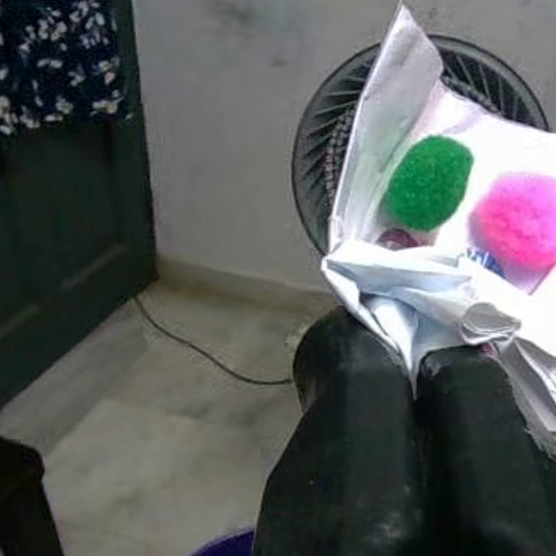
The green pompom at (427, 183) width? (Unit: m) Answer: The width of the green pompom at (427, 183) is 0.013 m.
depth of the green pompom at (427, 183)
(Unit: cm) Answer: The camera is separated from the green pompom at (427, 183) by 11.0 cm.
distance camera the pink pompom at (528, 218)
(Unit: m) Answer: Seen from the camera, the pink pompom at (528, 218) lies at a depth of 0.113 m.
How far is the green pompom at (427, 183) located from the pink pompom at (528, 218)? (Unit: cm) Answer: Taking depth into account, the green pompom at (427, 183) and the pink pompom at (528, 218) are 2.0 cm apart.
